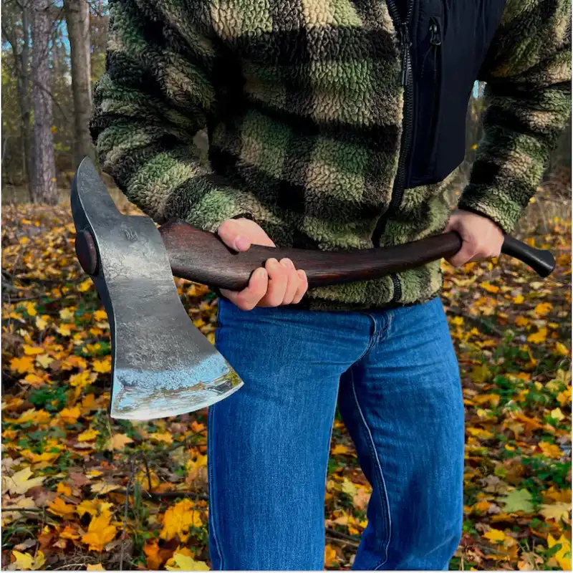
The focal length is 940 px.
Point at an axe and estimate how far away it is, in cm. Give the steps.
Position in the image: (200, 258)
Edges: (104, 304), (548, 254)
Apparent size = sqrt((548 - 104)^2 + (304 - 254)^2) = 447 px
Actual size ≈ 59.9 cm
Depth = focal length * actual size / apparent size = 940 * 59.9 / 447 = 126.0 cm
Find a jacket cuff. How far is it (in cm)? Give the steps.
Position in the image: (492, 205)
Edges: (463, 193), (519, 218)
Apparent size = sqrt((519 - 463)^2 + (218 - 193)^2) = 61 px
Actual size ≈ 10.8 cm
Depth = focal length * actual size / apparent size = 940 * 10.8 / 61 = 166.4 cm
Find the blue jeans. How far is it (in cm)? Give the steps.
Position in the image: (298, 430)
Edges: (236, 569), (437, 299)
Apparent size = sqrt((437 - 236)^2 + (569 - 299)^2) = 337 px
Actual size ≈ 51.9 cm
Depth = focal length * actual size / apparent size = 940 * 51.9 / 337 = 144.8 cm
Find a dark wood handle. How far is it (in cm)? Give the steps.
Position in the image: (316, 263)
Edges: (170, 258), (551, 258)
Apparent size = 551 - 170 = 381 px
Actual size ≈ 56.2 cm
Depth = focal length * actual size / apparent size = 940 * 56.2 / 381 = 138.7 cm
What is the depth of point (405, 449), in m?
1.55
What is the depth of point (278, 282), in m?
1.34
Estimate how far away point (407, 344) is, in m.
1.53
